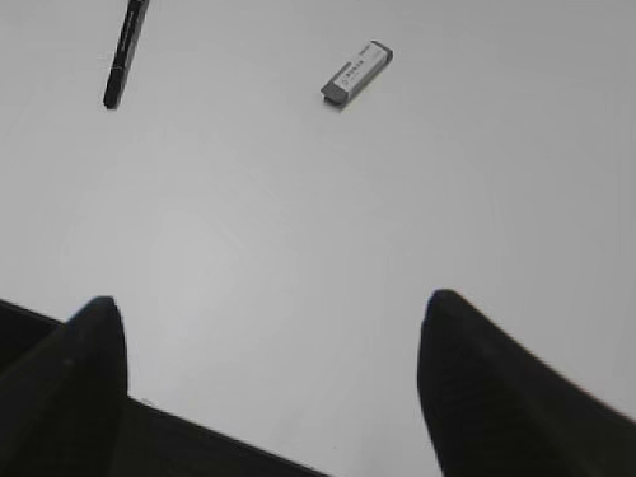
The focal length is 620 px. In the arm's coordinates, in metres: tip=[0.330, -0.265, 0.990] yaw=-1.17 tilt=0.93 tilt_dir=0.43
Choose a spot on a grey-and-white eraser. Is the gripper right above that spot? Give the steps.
Grey-and-white eraser: pixel (374, 56)
Where the gripper would land: (288, 469)
Gap right in the image: about 0.064 m
Gap up in the image: about 0.252 m
Image right, in the arm's axes = (cos(yaw), sin(yaw)) = (cos(-1.17), sin(-1.17)) = (0.390, -0.921)
Image up, in the arm's axes = (-sin(yaw), cos(yaw)) = (0.921, 0.390)
Move = gap right * image right + gap up * image up = 0.064 * (0.390, -0.921) + 0.252 * (0.921, 0.390) = (0.257, 0.039) m
Target = tip + move = (0.330, -0.265) + (0.257, 0.039) = (0.587, -0.226) m
Distance to move = sqrt(0.257^2 + 0.039^2) = 0.260 m
Lined up (within 0.02 m)? 0.260 >= 0.02, so no
